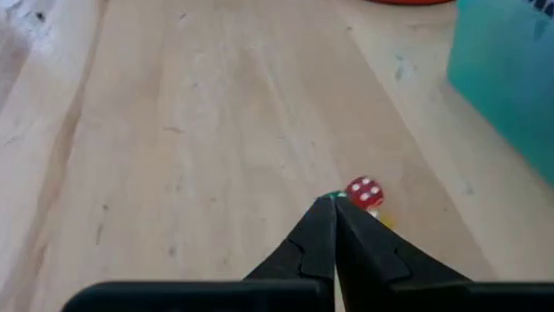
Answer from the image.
What's the camera depth reading for the point at [15, 168]? 0.188 meters
How much distance separates the camera from the point at [300, 94]? 0.217 meters
Compared to the point at [127, 276], how much farther from the lens is the point at [398, 190]? 0.023 meters
Which of the point at [306, 29] and the point at [131, 242] is at the front, depth-wise? the point at [131, 242]
From the camera, how far is the point at [423, 133]? 0.191 meters
